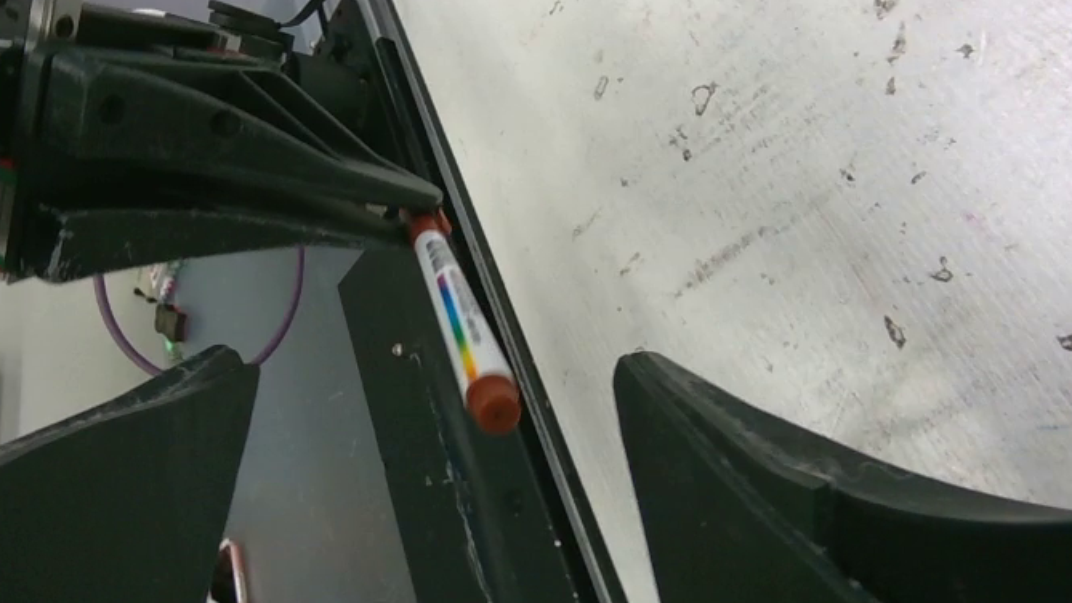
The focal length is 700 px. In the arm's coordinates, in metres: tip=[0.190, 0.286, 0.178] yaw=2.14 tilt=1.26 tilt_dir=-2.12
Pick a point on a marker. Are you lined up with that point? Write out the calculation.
Marker: at (447, 289)
Going straight down, the gripper lands at: (814, 370)
Offset right in the image ≈ -0.018 m
Offset up in the image ≈ 0.019 m
Image right, in the arm's axes = (cos(yaw), sin(yaw)) = (cos(2.14), sin(2.14)) = (-0.539, 0.842)
Image up, in the arm's axes = (-sin(yaw), cos(yaw)) = (-0.842, -0.539)
Move = offset right · image right + offset up · image up = -0.018 · (-0.539, 0.842) + 0.019 · (-0.842, -0.539) = (-0.006, -0.025) m
New position = tip + move = (0.190, 0.286) + (-0.006, -0.025) = (0.184, 0.261) m
Distance to move = √((-0.006)² + (-0.025)²) = 0.026 m
Lined up (within 0.02 m)? 0.026 ≥ 0.02, so no
